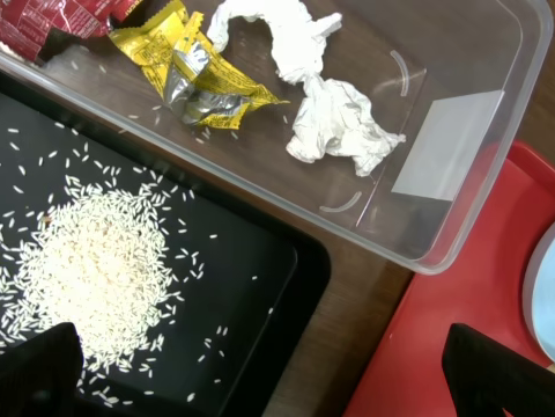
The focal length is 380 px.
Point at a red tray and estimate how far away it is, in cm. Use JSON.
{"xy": [471, 295], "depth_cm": 35.2}
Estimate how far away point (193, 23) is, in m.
0.225
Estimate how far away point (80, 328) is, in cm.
25.7
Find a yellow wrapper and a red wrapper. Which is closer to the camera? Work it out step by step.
Yellow wrapper: pixel (161, 45), depth ≈ 24.6 cm
Red wrapper: pixel (24, 19), depth ≈ 21.2 cm
Depths: 21.2 < 24.6
Closer to the camera: red wrapper
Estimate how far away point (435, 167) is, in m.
0.261
